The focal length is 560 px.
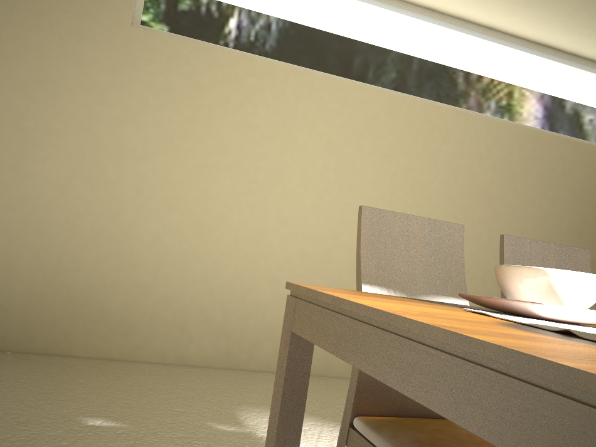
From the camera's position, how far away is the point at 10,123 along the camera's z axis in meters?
3.44

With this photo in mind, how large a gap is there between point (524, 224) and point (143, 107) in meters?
3.21

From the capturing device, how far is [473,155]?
4.55 metres

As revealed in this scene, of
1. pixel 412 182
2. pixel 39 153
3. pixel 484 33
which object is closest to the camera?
pixel 39 153

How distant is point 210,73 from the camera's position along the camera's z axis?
12.6 feet

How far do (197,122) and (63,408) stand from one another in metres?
2.04

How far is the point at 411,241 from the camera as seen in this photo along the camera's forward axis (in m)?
1.59

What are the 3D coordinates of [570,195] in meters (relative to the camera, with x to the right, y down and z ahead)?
(2.37, -0.25, 4.87)

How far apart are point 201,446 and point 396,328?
71.7 inches

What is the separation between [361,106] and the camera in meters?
4.22

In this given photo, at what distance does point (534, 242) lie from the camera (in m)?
1.83

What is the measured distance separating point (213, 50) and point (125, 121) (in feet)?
2.60

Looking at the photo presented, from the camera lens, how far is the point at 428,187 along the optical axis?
14.5 feet

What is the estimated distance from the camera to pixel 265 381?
12.1ft

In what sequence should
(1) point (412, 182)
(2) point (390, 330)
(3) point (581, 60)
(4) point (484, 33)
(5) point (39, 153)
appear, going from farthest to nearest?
(3) point (581, 60) > (4) point (484, 33) > (1) point (412, 182) > (5) point (39, 153) > (2) point (390, 330)

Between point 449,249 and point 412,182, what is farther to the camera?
point 412,182

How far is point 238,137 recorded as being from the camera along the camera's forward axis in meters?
3.91

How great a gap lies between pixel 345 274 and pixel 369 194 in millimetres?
638

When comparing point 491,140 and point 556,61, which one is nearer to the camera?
point 491,140

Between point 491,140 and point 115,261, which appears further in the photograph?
point 491,140

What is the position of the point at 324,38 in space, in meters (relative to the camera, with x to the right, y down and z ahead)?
(0.20, -1.42, 4.25)

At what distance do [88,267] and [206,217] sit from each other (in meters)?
0.83

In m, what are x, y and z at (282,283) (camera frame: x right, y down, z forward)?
(-0.12, 0.43, 4.01)
